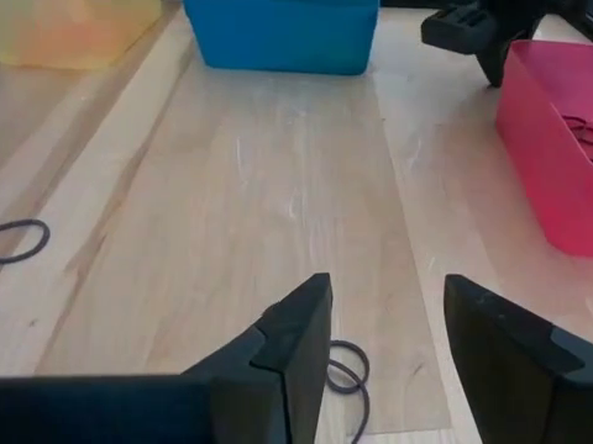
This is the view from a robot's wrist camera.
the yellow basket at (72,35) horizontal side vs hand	left
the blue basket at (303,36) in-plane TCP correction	left 2.2 in, up 3.6 in
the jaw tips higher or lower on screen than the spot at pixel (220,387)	higher
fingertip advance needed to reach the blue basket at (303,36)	12.6 in
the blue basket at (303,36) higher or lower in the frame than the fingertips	higher
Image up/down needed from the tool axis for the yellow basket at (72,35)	up
